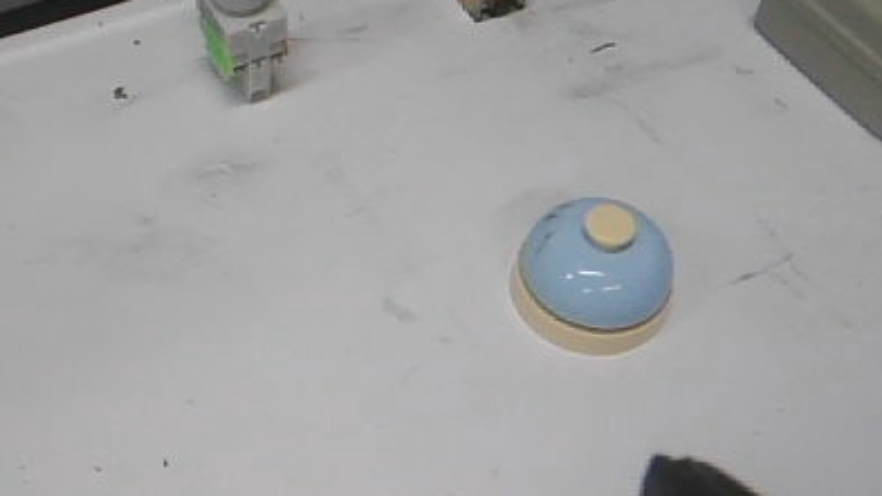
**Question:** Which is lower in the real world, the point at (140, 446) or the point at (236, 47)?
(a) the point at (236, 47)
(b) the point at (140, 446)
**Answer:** (b)

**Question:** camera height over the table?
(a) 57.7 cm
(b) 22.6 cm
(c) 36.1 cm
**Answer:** (c)

